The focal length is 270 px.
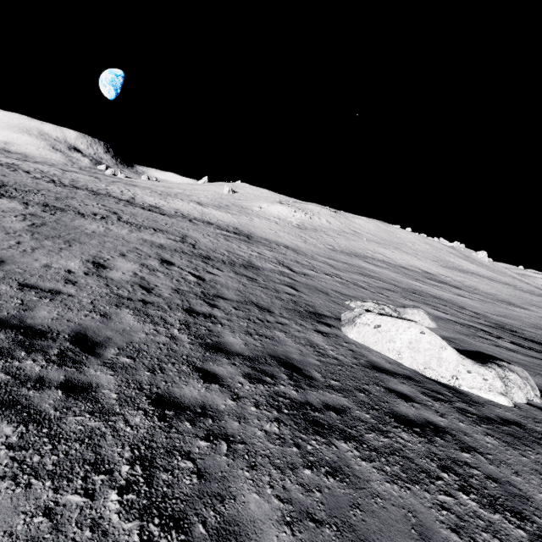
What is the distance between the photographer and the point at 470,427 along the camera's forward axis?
5.16 metres

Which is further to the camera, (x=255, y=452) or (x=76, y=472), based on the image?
(x=255, y=452)

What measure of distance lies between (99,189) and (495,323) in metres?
49.3

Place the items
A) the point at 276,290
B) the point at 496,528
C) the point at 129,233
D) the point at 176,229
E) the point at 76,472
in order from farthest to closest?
1. the point at 176,229
2. the point at 129,233
3. the point at 276,290
4. the point at 496,528
5. the point at 76,472

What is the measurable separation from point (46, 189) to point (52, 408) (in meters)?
31.5

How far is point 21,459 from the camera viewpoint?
2691mm

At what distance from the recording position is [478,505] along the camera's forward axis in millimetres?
3377

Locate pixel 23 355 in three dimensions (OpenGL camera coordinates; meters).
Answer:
(-3.94, -1.34, -4.31)

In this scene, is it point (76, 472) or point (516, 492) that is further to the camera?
point (516, 492)

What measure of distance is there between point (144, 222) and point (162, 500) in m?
22.8

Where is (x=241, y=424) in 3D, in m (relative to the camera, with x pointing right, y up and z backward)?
(-0.42, -2.19, -3.86)

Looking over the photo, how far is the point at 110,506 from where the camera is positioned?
2451 mm

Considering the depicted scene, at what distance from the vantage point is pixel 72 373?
414cm

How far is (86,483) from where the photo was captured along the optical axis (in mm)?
2596

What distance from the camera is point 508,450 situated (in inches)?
184

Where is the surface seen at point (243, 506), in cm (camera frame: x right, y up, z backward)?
(-27, -235, -270)

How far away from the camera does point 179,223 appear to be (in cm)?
2702

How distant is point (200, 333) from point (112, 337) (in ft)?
6.23

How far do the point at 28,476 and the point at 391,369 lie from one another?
7.20m

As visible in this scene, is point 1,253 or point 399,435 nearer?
point 399,435

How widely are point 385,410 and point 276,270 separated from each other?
1272 centimetres

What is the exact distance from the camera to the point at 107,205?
2669cm

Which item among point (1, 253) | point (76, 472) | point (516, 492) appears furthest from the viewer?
point (1, 253)
